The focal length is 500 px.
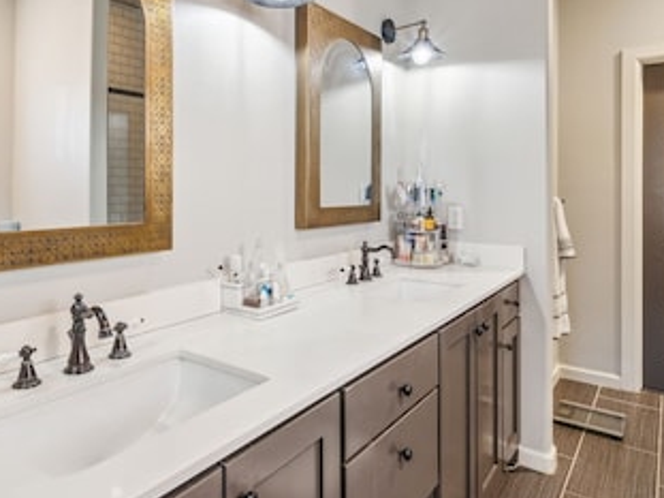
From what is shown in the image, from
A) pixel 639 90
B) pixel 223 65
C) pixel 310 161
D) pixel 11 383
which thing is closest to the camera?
pixel 11 383

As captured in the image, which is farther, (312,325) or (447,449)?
(447,449)

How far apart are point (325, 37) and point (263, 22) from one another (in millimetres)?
379

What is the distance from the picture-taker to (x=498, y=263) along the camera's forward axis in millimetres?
2596

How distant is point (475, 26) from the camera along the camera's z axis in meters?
2.51

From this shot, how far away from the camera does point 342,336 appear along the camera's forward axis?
4.63ft

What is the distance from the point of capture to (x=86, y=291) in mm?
1192

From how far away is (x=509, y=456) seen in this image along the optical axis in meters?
2.46

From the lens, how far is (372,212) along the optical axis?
244cm

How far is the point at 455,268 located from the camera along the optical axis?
100 inches

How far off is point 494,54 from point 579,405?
2.09 m

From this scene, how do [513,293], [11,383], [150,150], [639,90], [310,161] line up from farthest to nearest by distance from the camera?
1. [639,90]
2. [513,293]
3. [310,161]
4. [150,150]
5. [11,383]

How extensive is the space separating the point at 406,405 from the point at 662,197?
9.08 ft

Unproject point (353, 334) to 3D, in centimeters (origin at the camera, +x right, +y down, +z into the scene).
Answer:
(4, 22, 143)

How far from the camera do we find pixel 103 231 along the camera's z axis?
1.20m

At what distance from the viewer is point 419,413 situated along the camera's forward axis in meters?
1.57

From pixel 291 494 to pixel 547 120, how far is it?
2033 millimetres

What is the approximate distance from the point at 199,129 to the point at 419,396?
102 centimetres

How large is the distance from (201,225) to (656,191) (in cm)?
308

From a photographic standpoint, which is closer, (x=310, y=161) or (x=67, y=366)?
(x=67, y=366)

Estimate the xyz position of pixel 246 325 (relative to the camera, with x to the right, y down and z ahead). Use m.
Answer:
(-0.26, 0.21, 1.48)

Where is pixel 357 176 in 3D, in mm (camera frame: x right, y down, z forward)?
(95, -353, 2323)

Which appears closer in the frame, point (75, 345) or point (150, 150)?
point (75, 345)
